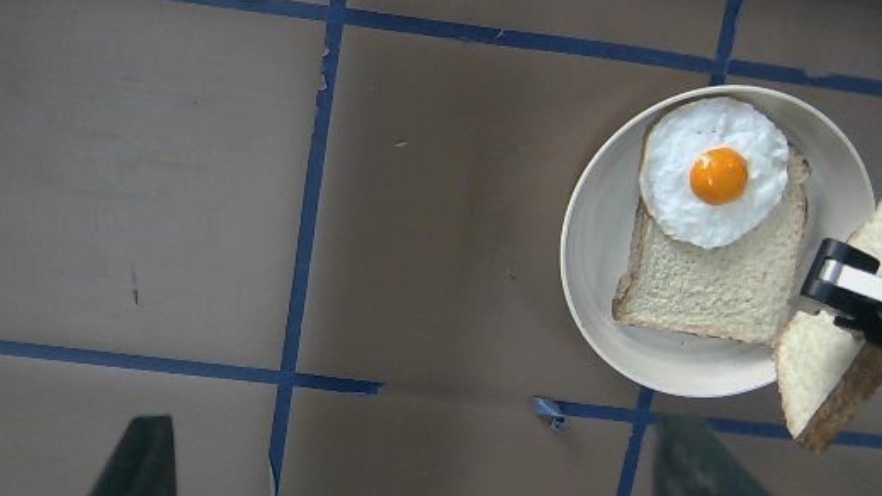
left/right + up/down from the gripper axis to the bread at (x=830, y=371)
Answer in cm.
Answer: right: 21.5; down: 6.7
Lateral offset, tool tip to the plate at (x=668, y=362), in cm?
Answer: right: 19.6
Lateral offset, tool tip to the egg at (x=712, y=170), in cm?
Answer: right: 20.4
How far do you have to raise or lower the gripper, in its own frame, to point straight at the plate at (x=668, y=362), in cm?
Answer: down: 11.5
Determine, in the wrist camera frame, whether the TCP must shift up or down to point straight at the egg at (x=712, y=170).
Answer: up
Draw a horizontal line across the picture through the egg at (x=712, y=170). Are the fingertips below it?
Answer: yes
